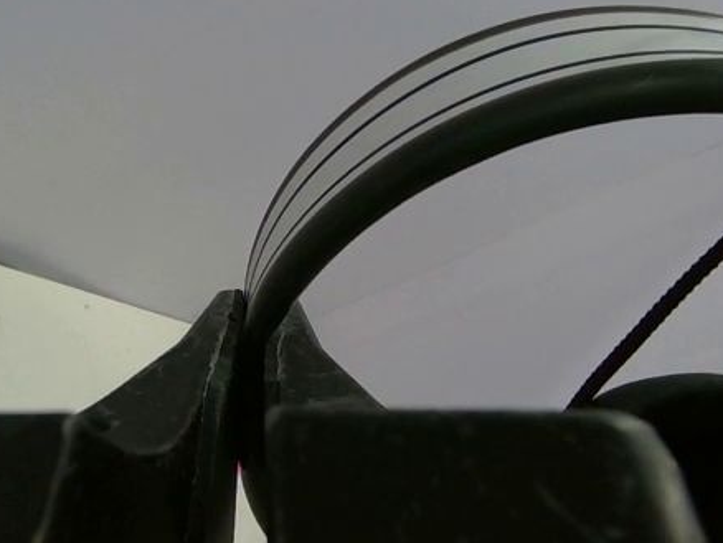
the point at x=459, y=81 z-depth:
104 millimeters
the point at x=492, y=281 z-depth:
988 millimeters
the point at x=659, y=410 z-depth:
190 millimeters
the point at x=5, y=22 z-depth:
437 millimeters
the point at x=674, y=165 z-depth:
910 millimeters
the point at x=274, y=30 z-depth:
520 millimeters
